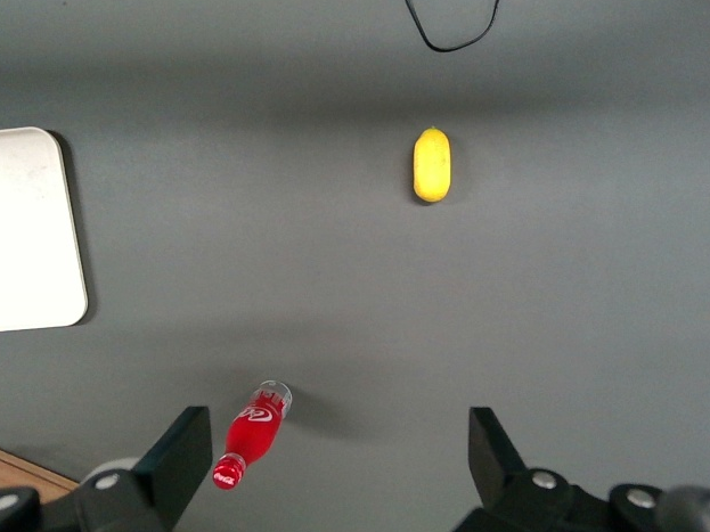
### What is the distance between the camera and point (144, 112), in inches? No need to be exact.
22 inches

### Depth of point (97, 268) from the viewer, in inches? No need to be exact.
24 inches

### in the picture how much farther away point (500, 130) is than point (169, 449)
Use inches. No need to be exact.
17 inches

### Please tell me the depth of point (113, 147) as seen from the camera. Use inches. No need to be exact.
23 inches

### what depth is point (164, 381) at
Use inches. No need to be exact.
24 inches

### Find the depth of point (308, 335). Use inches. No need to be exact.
24 inches

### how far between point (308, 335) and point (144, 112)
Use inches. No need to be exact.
14 inches

